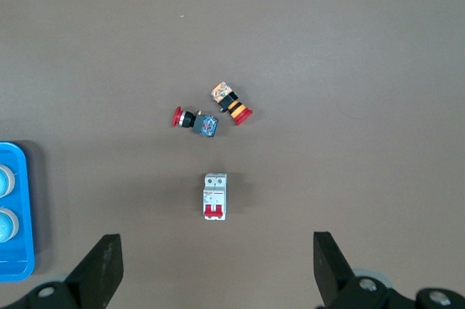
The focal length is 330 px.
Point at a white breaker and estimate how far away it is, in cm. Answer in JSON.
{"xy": [215, 181], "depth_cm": 56.4}
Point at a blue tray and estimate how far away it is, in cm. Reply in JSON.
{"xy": [7, 261], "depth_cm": 62.5}
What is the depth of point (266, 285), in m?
0.620
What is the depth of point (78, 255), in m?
0.627
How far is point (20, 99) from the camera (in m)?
0.605
